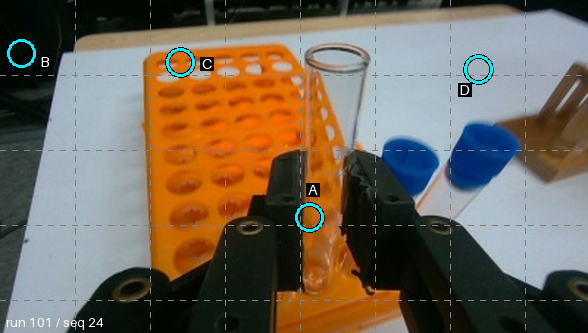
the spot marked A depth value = 3.4 inches.
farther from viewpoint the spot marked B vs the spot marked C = The spot marked B.
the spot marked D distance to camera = 15.7 inches.
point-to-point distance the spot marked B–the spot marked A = 55.6 inches.
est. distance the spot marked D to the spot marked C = 14.0 inches.
